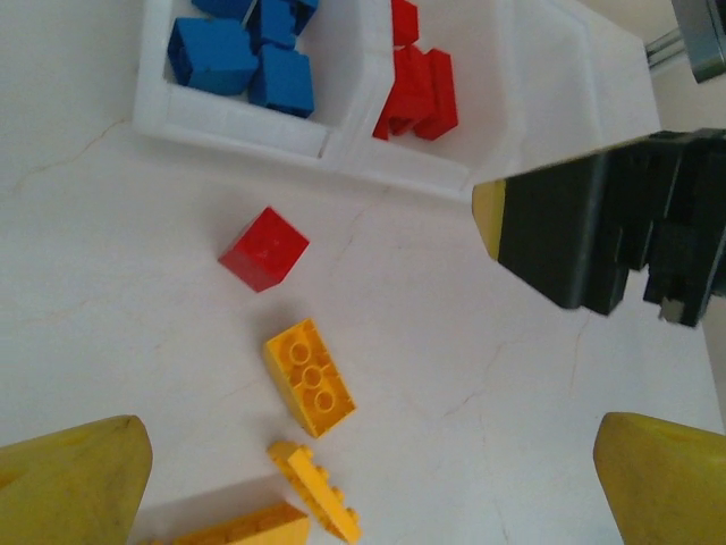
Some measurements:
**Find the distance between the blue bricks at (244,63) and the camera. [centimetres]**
It's about 26.1 centimetres away.

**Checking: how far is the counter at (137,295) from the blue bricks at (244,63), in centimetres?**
roughly 14.7 centimetres

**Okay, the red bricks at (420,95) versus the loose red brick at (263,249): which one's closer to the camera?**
The loose red brick is the nearer one.

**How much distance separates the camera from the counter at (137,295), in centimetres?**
Maybe 23.8 centimetres.

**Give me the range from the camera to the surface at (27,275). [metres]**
The surface at (27,275) sits about 0.214 metres away.

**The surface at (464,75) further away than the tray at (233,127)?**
Yes.

